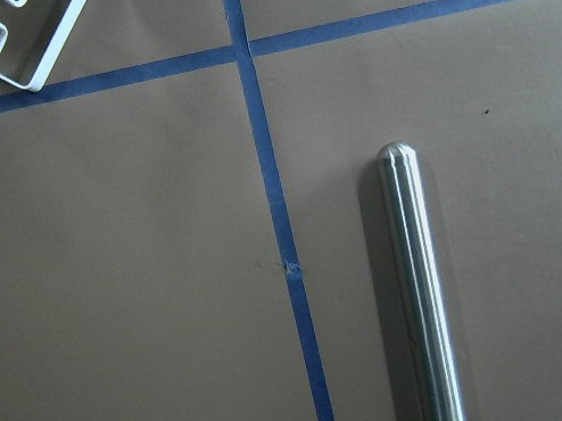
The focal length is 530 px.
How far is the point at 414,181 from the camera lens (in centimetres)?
30.5

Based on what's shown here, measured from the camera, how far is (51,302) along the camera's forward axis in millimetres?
316

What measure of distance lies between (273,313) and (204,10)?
7.25 inches

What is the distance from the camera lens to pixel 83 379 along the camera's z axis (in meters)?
0.321

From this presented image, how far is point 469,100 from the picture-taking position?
1.037ft

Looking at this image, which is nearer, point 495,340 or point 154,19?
point 154,19

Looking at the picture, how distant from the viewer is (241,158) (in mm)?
314

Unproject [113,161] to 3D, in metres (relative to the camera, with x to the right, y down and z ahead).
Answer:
(-0.099, -0.029, 0.311)

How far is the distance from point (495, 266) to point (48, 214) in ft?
0.887

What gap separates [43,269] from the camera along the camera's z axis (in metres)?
0.315

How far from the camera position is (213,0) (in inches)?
12.02

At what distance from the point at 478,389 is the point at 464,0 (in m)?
0.237

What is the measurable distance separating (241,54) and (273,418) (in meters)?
0.220

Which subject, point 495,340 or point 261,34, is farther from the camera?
point 495,340

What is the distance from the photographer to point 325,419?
1.077ft

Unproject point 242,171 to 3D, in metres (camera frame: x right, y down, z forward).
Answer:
(-0.023, -0.023, 0.315)

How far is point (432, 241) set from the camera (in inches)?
12.41

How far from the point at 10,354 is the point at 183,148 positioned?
16.0 centimetres

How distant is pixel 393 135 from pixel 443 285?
0.096 metres

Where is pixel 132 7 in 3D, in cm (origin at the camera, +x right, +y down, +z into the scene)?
(-8.6, -11.8, 30.4)
